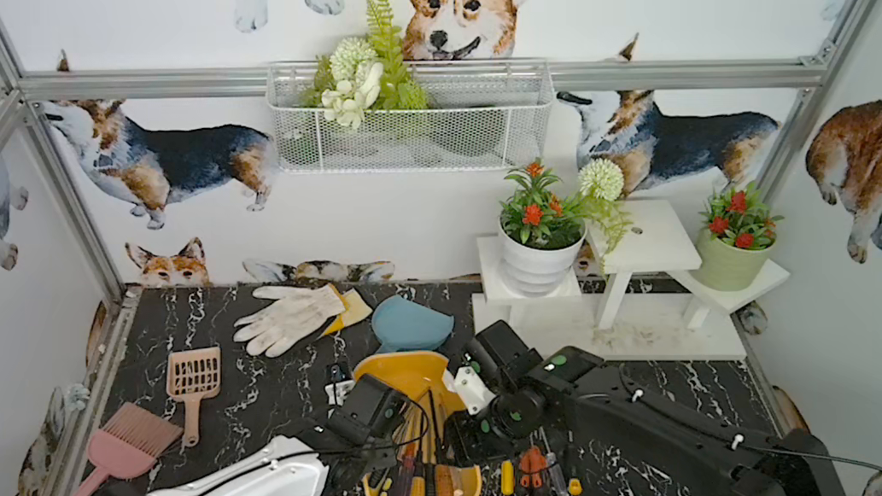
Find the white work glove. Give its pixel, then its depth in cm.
(271, 329), 113.9 cm
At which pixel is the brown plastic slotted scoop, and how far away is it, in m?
(192, 376), 1.105 m
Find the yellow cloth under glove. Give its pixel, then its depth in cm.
(353, 307), 119.3 cm
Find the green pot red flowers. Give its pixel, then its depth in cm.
(738, 236), 93.5 cm
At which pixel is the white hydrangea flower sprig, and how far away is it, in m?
(597, 206), 0.917 m
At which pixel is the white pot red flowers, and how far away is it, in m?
(529, 270), 0.946 m
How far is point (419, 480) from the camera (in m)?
0.917
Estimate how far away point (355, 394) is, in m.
0.711
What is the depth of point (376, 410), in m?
0.701
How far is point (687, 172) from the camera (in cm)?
111.0
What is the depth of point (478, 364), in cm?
73.7
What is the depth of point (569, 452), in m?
0.989
